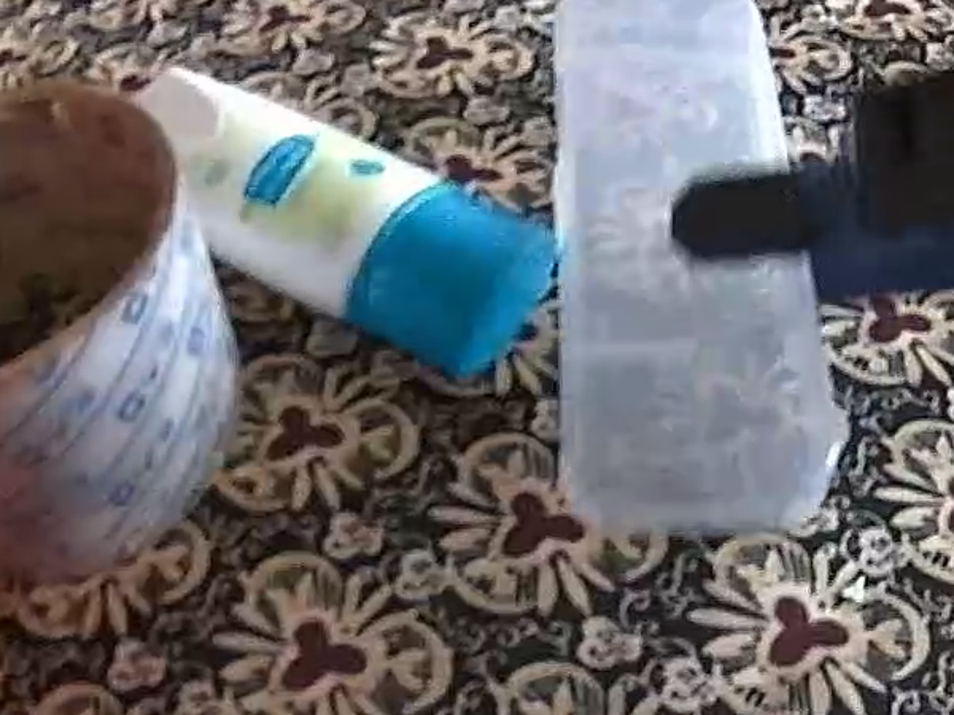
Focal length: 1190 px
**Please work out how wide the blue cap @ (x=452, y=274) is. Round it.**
roughly 4 centimetres

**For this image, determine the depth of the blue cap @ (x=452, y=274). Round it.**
roughly 23 centimetres

